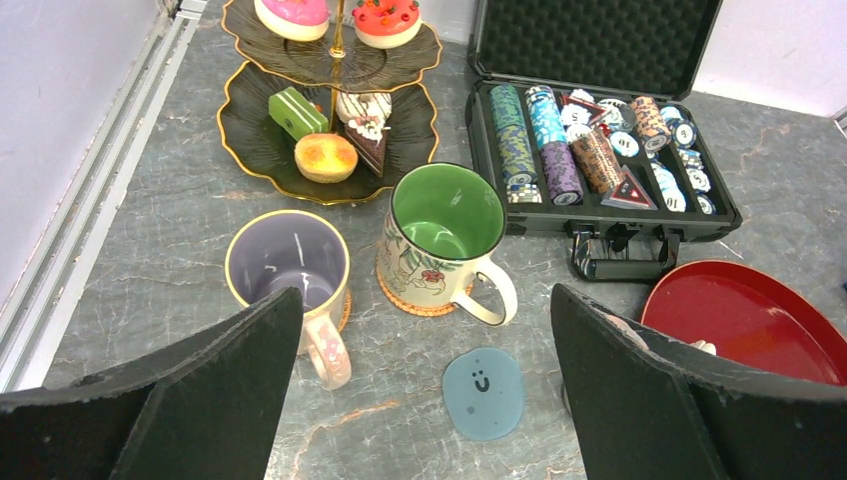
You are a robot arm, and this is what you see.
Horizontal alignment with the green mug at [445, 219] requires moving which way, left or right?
Right
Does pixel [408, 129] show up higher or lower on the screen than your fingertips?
Higher
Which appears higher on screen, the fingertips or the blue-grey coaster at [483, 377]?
The fingertips
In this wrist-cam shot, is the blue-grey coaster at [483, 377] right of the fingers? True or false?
True
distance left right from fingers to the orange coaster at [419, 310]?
0.8 cm left
